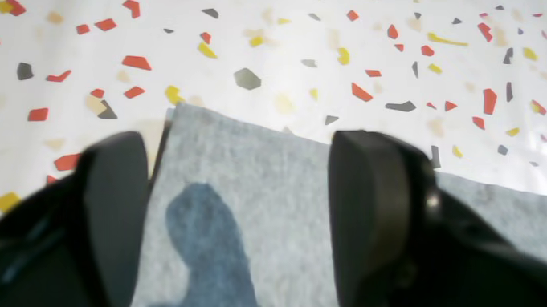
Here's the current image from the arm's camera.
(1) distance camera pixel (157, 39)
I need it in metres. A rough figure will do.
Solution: approx. 0.23 m
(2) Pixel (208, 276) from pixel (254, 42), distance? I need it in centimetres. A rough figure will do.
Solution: approx. 14 cm
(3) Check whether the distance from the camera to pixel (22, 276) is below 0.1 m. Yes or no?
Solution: yes
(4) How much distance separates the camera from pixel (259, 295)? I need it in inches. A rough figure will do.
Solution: approx. 7 in
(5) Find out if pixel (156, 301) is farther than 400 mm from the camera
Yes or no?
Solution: no
